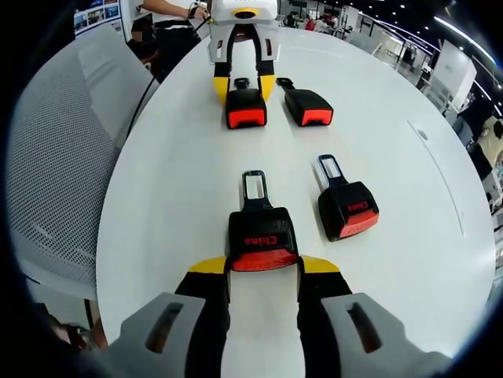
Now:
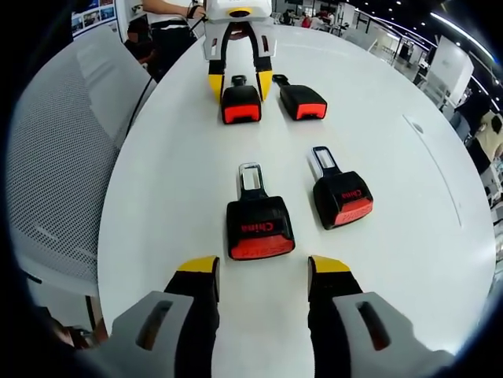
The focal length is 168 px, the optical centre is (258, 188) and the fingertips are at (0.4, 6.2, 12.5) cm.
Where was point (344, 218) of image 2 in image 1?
[349, 230]
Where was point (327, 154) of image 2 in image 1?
[333, 163]
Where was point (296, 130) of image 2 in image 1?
[301, 136]
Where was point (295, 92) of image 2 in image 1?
[300, 97]
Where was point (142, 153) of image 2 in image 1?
[143, 156]
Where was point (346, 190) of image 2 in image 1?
[352, 201]
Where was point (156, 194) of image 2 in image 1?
[157, 199]
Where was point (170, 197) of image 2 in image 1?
[172, 201]
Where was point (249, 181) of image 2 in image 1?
[253, 190]
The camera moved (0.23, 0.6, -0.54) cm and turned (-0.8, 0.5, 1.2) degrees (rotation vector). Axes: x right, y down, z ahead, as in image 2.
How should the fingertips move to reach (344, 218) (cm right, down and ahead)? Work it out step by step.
Same point in image 1: (349, 230)
Lens distortion: too large to triangulate
Depth ≈ 12.8 cm
Right of the camera ≈ 7.3 cm
Down from the camera ≈ 2.5 cm
From the fingertips = (right, down, depth) - fingertips = (7.3, 2.5, 12.8) - (0.4, 6.2, 12.5) = (6.9, -3.7, 0.3) cm
If I closed now, would that point be between the fingertips? no
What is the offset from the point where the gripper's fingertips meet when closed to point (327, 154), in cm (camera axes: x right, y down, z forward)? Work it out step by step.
Same point in image 1: (333, 163)
Lens distortion: small
Without the rotation = (333, 163) rotated by (0.8, -0.5, -1.2) degrees = (331, 159)
Shift in y = 159 - 154 = 5 px, too small to triangulate
Depth ≈ 17.4 cm
Right of the camera ≈ 7.7 cm
Down from the camera ≈ -3.8 cm
From the fingertips = (right, down, depth) - fingertips = (7.7, -3.8, 17.4) - (0.4, 6.2, 12.5) = (7.3, -10.0, 4.9) cm
If I closed now, would that point be between the fingertips? no
